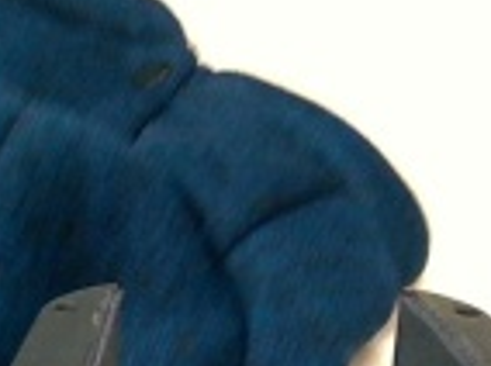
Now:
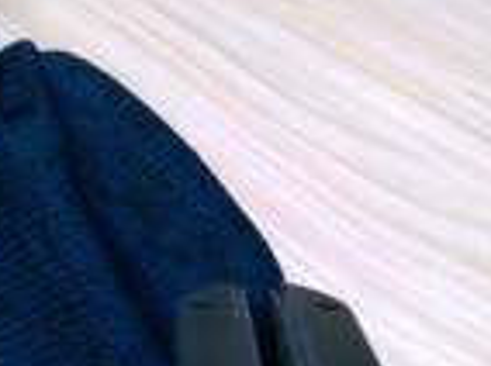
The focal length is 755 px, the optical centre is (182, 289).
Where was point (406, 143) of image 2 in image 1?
[281, 10]
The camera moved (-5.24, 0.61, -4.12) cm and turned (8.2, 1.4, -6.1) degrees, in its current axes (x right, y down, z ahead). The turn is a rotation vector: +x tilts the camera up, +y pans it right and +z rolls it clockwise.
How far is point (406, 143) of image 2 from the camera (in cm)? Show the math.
Match in image 1: (281, 10)
Lens distortion: small
With the camera's turn undone = (281, 10) rotated by (-8.2, -1.4, 6.1) degrees = (281, 138)
Parallax in x = 281 - 406 = -125 px
Pixels from centre = 281 - 182 = 99 px
Depth = (focal length * move right - pixels from centre * move ahead) / parallax = (755 * (-5.24) - 99 * (-4.12)) / (-125) = (-3956.2 - (-407.88)) / (-125) = -3548.32 / (-125) = 28.4 cm
